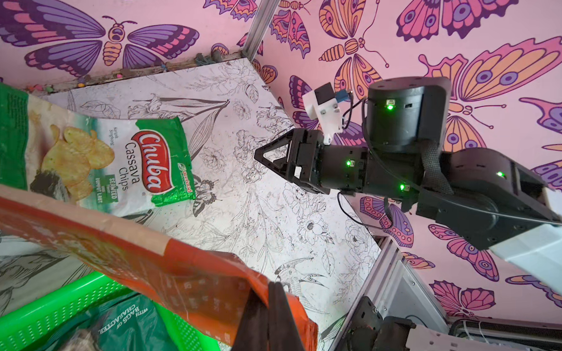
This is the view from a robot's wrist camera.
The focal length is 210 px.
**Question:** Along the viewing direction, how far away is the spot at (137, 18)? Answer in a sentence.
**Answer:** The spot at (137, 18) has a depth from the camera of 398 millimetres.

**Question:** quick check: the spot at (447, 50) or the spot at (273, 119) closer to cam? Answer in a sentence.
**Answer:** Between the spot at (447, 50) and the spot at (273, 119), the one more in the foreground is the spot at (447, 50).

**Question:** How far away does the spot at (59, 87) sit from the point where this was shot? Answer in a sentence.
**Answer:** Seen from the camera, the spot at (59, 87) lies at a depth of 380 millimetres.

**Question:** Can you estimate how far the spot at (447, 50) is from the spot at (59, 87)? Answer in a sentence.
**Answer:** distance from the spot at (59, 87) to the spot at (447, 50) is roughly 752 millimetres

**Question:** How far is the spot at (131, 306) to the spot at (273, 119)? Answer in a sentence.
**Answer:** As the crow flies, the spot at (131, 306) to the spot at (273, 119) is 506 millimetres.

